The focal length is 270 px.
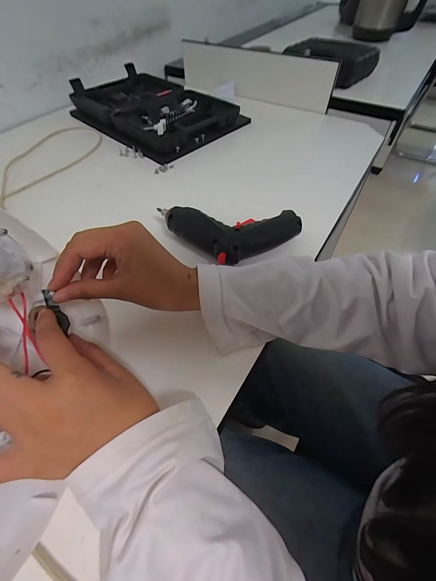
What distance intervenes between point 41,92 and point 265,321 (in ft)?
2.470

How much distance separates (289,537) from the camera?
1.029ft

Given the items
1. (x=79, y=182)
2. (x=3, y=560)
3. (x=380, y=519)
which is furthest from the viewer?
(x=79, y=182)

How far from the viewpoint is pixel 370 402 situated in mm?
395

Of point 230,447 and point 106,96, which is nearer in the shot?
point 230,447

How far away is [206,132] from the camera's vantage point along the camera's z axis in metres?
0.520

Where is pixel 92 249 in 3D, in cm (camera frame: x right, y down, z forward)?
(-9.7, -3.2, 20.9)

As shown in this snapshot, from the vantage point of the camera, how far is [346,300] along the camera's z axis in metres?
0.255

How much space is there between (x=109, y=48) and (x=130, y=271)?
78.8cm

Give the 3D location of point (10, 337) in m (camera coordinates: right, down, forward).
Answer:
(-0.160, 0.036, 0.208)

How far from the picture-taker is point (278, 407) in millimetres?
512

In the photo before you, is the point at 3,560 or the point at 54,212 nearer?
the point at 3,560

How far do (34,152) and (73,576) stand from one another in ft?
2.011

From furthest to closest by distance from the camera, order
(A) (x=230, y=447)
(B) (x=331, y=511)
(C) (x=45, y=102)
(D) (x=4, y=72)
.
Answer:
(C) (x=45, y=102)
(D) (x=4, y=72)
(A) (x=230, y=447)
(B) (x=331, y=511)

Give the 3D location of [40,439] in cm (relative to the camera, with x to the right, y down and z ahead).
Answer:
(-10.5, 8.8, 16.0)

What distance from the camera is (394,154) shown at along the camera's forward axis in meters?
1.900

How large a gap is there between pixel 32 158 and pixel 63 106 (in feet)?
0.828

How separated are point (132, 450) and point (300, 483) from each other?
302 millimetres

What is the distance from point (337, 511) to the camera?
0.334 meters

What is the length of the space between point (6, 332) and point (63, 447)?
10.2 cm

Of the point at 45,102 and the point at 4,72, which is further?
the point at 45,102

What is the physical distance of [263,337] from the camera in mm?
272

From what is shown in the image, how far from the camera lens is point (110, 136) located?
21.79 inches
